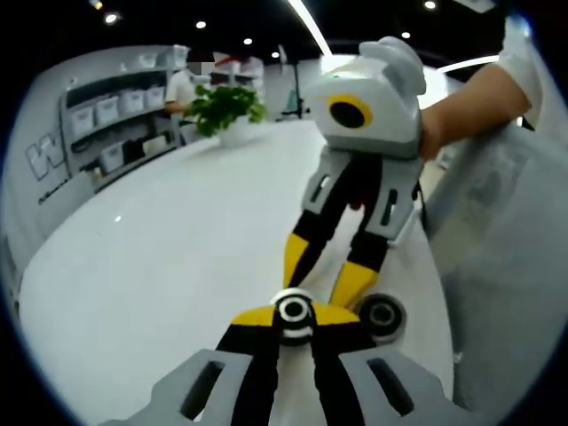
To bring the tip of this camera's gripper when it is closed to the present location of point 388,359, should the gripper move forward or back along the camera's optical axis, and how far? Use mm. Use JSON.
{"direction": "back", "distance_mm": 70}

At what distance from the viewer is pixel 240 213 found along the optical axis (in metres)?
0.27

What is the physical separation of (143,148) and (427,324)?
2536 millimetres

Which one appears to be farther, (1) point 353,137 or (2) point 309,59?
(2) point 309,59

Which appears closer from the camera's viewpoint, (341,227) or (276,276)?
(276,276)

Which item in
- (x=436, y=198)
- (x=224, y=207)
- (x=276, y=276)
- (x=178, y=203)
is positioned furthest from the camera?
(x=178, y=203)

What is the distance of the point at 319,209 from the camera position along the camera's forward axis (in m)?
0.15

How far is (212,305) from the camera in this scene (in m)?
0.15

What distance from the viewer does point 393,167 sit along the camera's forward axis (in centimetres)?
11.6

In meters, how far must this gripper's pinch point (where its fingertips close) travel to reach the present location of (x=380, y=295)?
0.07

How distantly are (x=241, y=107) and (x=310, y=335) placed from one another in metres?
0.75

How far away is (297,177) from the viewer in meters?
0.38

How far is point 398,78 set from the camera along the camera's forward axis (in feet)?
0.25

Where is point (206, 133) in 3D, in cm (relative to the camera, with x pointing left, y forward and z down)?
(34.8, 67.2, -35.2)

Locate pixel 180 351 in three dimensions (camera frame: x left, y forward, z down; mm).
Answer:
(88, 104, 107)

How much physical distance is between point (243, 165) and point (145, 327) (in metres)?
0.44

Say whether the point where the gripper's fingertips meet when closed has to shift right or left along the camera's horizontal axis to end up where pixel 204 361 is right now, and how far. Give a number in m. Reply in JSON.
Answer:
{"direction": "left", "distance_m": 0.034}

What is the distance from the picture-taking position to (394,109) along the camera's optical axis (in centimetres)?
8.2

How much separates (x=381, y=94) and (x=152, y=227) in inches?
13.65

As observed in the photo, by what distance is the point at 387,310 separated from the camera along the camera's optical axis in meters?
0.11

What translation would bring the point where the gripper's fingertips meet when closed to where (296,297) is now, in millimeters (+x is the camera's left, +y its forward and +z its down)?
(-1, 17, 0)

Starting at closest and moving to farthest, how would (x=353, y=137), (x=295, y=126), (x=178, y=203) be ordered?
(x=353, y=137) < (x=178, y=203) < (x=295, y=126)

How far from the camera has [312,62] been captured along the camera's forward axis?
3.69 metres

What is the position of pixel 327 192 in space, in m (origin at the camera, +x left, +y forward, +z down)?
(-0.029, 0.146, -0.021)

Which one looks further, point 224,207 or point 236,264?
point 224,207

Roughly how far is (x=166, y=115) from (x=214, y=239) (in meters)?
2.91

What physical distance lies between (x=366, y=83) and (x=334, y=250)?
16.0 centimetres
